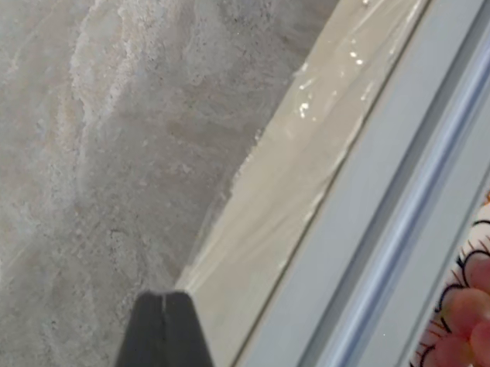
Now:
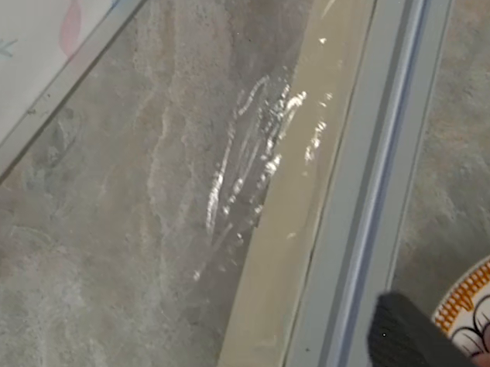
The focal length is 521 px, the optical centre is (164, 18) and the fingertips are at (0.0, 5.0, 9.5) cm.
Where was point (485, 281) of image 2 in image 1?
[484, 205]
